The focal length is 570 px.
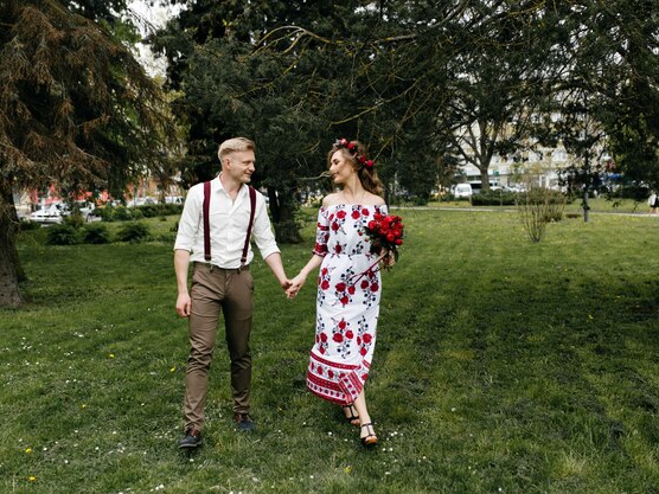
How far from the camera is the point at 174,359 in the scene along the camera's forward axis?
19.9ft

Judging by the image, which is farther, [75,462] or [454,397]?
[454,397]

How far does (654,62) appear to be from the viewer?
4.58 metres

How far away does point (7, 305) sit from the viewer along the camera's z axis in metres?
9.62

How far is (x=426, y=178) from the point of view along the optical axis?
659cm

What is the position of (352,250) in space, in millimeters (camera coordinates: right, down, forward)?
(165, 25, 4093)

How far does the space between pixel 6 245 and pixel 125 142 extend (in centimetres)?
267

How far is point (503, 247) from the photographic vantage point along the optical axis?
16568 millimetres

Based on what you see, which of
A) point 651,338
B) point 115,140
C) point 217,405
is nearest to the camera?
point 217,405

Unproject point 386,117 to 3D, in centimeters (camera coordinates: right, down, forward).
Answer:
(62, -140, 622)

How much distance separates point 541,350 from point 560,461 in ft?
9.01

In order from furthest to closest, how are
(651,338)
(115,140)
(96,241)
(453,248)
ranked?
1. (96,241)
2. (453,248)
3. (115,140)
4. (651,338)

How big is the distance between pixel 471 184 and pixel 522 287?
62099 millimetres

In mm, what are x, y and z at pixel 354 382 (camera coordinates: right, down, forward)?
(180, 957, 4062)

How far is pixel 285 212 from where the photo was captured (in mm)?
18581

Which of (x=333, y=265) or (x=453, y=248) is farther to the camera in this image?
(x=453, y=248)

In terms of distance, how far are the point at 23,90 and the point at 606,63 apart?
8.48 m

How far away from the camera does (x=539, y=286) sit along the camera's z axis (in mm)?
10242

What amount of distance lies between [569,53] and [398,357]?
3285 mm

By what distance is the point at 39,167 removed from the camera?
8196mm

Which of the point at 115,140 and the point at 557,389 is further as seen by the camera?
the point at 115,140

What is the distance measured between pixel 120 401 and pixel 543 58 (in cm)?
461

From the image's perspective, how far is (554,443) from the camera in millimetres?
3833
